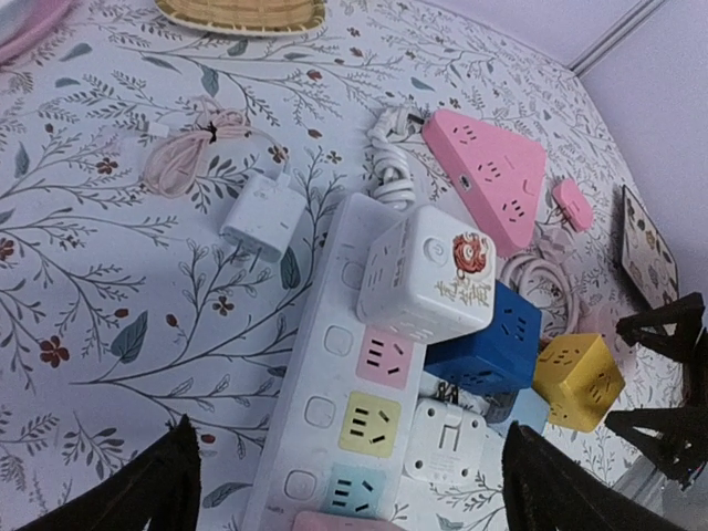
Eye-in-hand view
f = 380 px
### the move, not forward, that aims the claw at the round power button?
[a] right by 4.0 cm, up by 1.5 cm
[b] left by 4.0 cm, up by 1.5 cm
[a] right by 4.0 cm, up by 1.5 cm

### What translation of the gripper, in its own frame, lands the fingertips on the white plug located at 263,216?
[a] right by 5.3 cm, up by 1.6 cm, forward by 14.9 cm
[b] left by 5.3 cm, up by 1.6 cm, forward by 14.9 cm
[b] left by 5.3 cm, up by 1.6 cm, forward by 14.9 cm

### Compute the distance along the gripper's forward axis from the finger tips to the round power button.
[a] 6.9 cm
[b] 3.2 cm
[c] 10.3 cm
[d] 4.7 cm
[c] 10.3 cm

